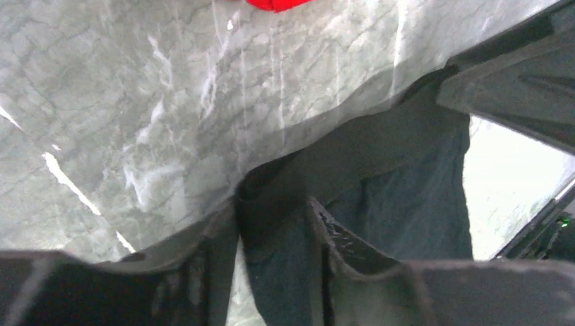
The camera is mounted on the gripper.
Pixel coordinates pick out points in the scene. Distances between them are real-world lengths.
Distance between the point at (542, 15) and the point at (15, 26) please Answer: Looks like 236 millimeters.
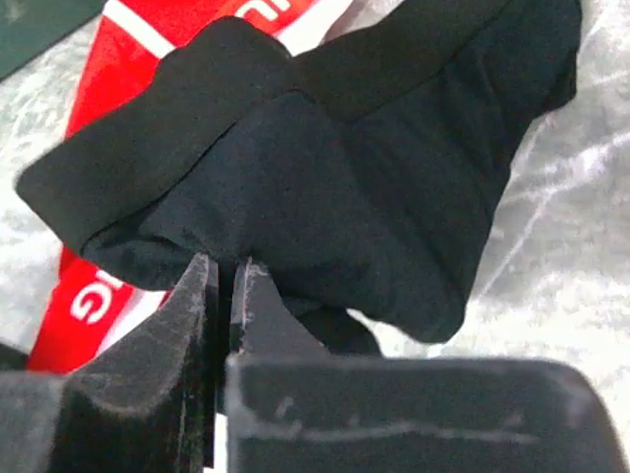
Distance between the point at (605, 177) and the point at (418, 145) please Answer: Looks like 91 millimeters.
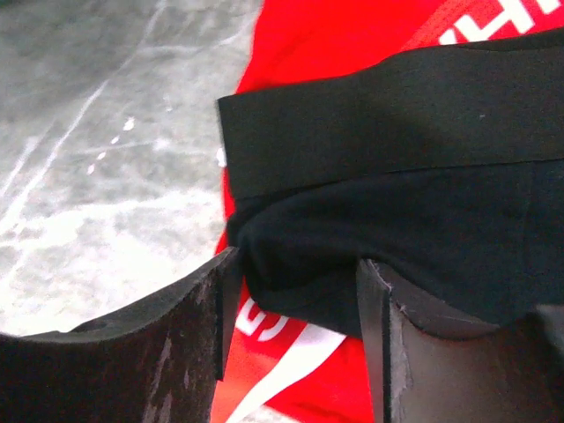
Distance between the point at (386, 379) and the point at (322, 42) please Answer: Looks like 113 millimeters.
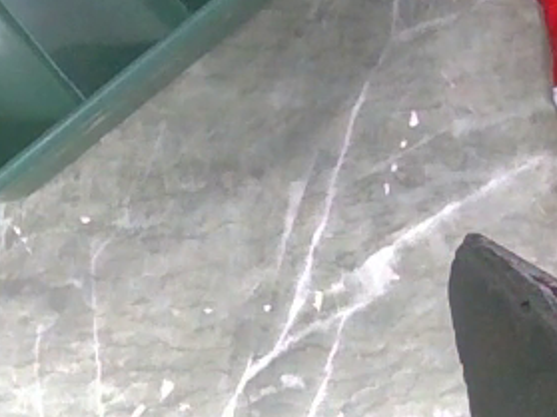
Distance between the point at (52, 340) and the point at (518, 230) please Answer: Looks like 189 millimeters.
